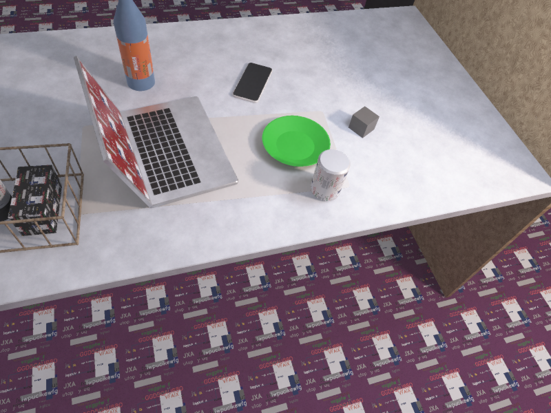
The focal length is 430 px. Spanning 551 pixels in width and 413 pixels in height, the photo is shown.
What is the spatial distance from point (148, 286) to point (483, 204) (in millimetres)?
1178

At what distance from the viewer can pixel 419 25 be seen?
1.51 m

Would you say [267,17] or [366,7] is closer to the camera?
[267,17]

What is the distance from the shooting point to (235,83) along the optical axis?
123.5 cm

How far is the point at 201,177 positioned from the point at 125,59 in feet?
1.25

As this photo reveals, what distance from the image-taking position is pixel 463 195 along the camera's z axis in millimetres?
1086

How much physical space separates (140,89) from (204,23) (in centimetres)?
37.4

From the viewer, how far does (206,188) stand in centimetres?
100.0

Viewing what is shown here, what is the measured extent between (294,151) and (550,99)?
68.2 centimetres

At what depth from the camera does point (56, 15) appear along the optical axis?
2477 mm

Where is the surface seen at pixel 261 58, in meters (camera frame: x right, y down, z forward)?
(-0.043, -0.453, 1.312)

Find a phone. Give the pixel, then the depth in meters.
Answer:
(252, 82), 1.233 meters

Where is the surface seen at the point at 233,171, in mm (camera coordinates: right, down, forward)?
(-101, -86, 1039)

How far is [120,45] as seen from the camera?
1072 millimetres

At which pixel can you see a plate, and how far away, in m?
(295,140), 1.127 m

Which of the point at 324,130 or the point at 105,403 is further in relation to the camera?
the point at 105,403

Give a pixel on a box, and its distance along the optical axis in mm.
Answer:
(36, 199), 865 mm

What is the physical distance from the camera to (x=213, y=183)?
1011 mm

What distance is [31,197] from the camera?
34.08 inches

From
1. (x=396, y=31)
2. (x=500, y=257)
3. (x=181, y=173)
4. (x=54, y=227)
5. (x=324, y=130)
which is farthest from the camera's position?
(x=500, y=257)

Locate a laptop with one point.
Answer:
[158, 146]
